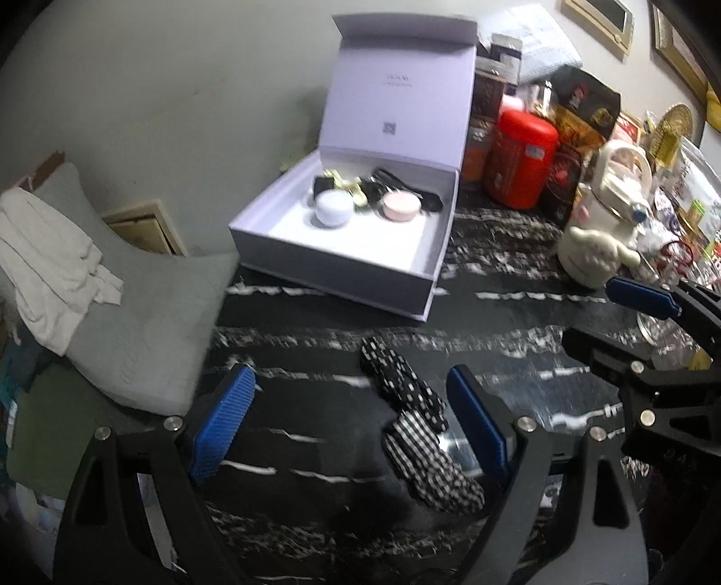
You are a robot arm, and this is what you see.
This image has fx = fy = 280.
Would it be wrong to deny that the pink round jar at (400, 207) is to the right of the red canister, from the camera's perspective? no
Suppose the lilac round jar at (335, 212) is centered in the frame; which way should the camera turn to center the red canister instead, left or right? right
